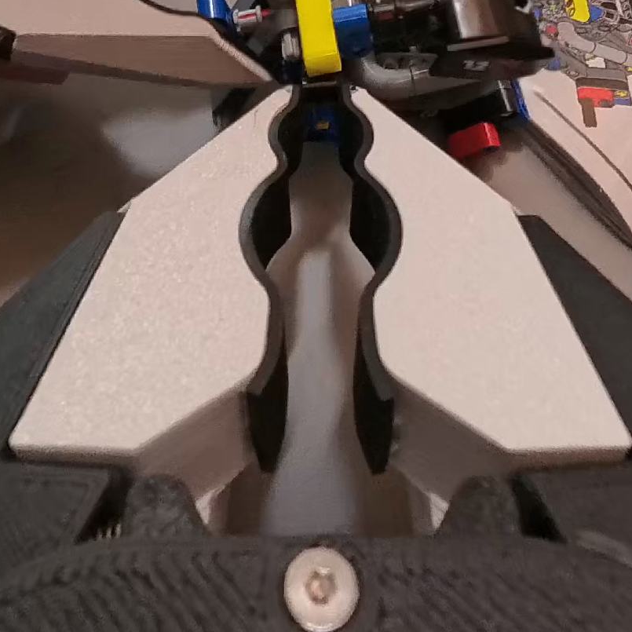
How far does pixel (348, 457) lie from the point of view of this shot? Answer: About 16.7 centimetres.
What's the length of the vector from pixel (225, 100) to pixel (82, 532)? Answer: 15.2 centimetres
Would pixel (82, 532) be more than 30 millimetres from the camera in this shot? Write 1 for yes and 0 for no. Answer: 1
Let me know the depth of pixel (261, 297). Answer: The depth is 8.2 centimetres.
